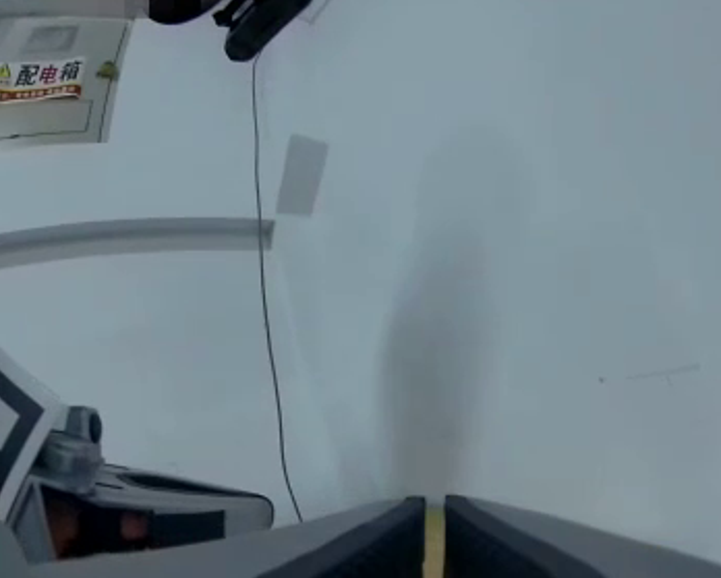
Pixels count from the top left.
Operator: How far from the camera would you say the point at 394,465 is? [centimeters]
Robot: 65.3 centimeters
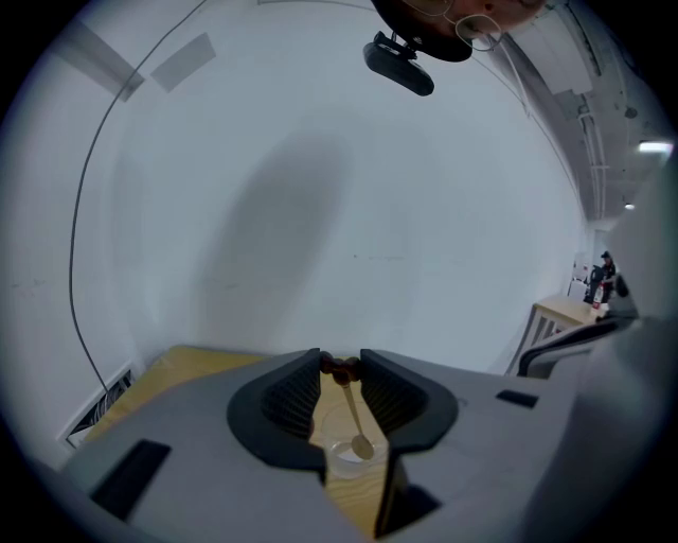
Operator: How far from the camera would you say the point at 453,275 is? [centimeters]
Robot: 43.1 centimeters
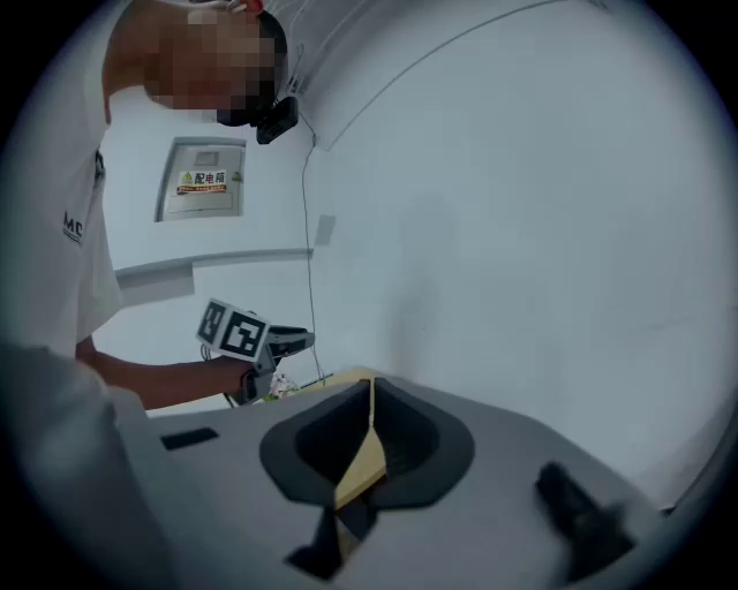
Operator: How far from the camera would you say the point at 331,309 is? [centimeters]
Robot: 111.7 centimeters
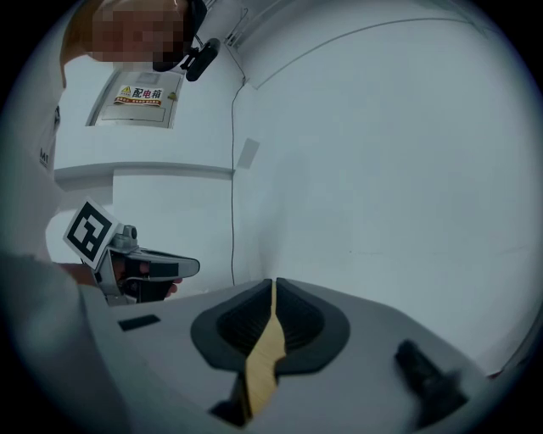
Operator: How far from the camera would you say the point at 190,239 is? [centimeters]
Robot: 62.2 centimeters
